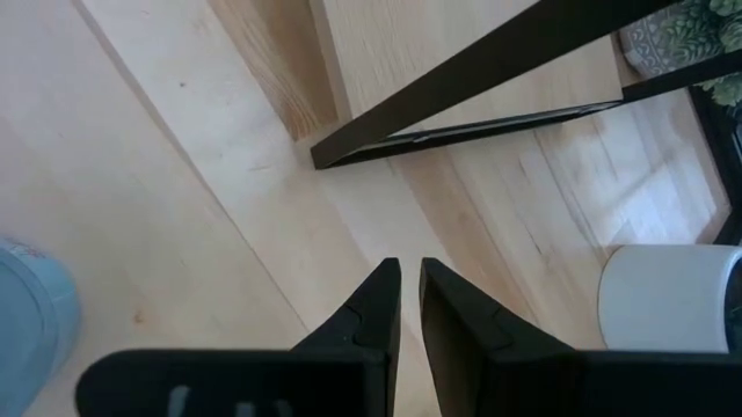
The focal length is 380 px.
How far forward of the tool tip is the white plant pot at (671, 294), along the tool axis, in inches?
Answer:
4.4
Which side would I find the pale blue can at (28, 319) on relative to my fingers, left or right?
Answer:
left
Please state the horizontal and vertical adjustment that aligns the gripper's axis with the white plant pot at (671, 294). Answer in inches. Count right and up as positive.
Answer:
7.2, -3.2
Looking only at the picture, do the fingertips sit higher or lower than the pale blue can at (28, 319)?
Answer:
higher
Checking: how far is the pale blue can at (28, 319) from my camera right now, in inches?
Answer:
4.2
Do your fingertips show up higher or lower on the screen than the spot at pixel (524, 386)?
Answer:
higher
